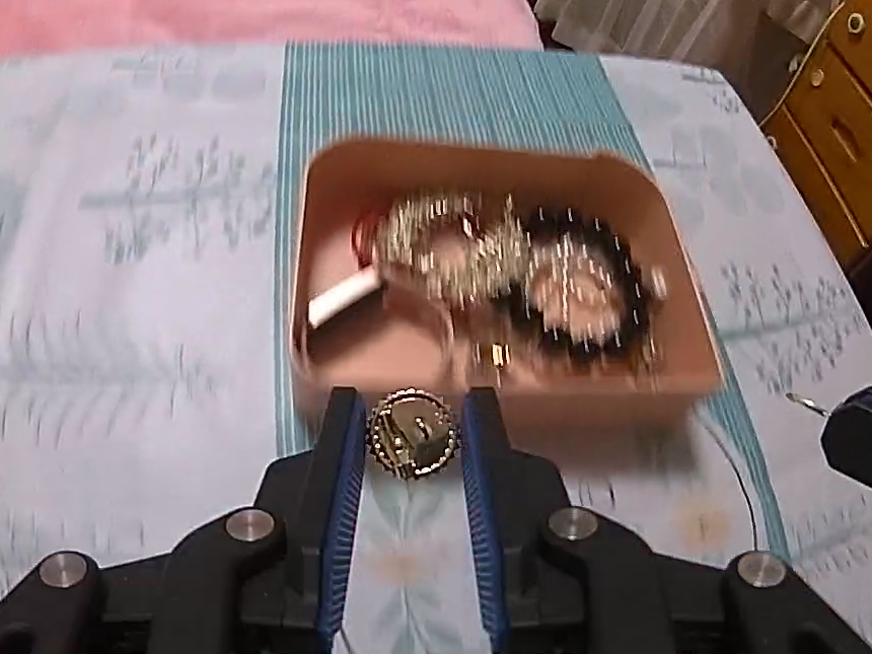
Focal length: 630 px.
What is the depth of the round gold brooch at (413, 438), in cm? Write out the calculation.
Physical span ≈ 2.0 cm
Edge pixels: (413, 388), (413, 480)
Span in the image = 480 - 388 = 92 px
Distance from the camera = focal length × physical span / span in the image = 630 × 2.0 / 92 = 13.7 cm
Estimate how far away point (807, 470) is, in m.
0.264
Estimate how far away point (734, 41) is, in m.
1.005
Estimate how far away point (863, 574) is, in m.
0.227
